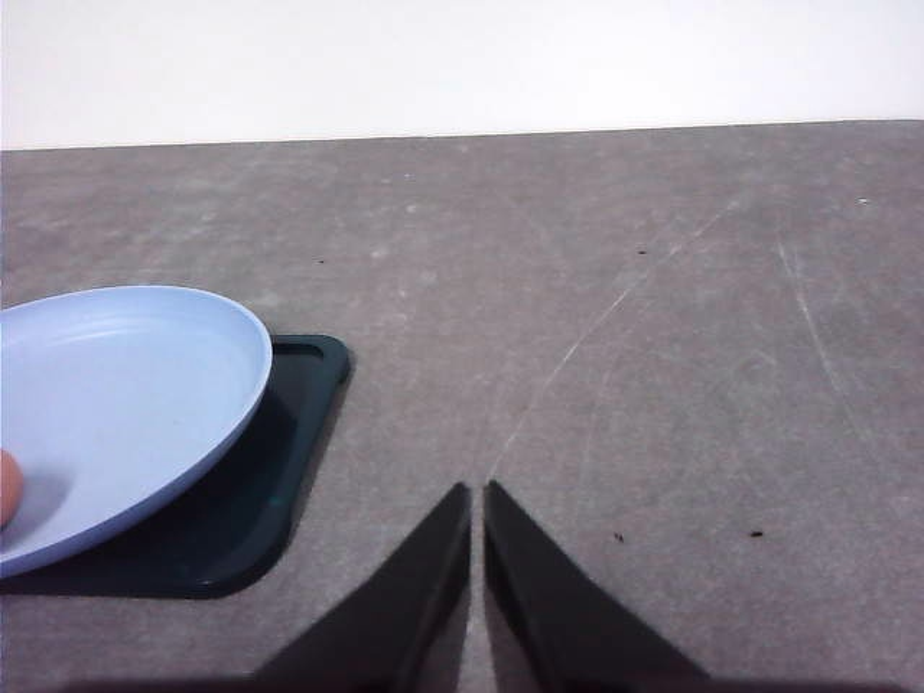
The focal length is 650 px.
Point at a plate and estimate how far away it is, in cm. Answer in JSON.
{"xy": [130, 390], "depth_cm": 32.9}
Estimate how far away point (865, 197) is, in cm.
51.7
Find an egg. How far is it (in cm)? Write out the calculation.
Location: (7, 493)
Opposite edges: (11, 455), (11, 519)
Apparent size = 519 - 455 = 64 px
Physical size ~ 2.5 cm
Distance from the camera = focal length * physical size / apparent size = 650 * 2.5 / 64 = 25.4 cm
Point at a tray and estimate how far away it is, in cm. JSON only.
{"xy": [282, 448], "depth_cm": 29.6}
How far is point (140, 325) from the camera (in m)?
0.36
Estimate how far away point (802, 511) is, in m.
0.26
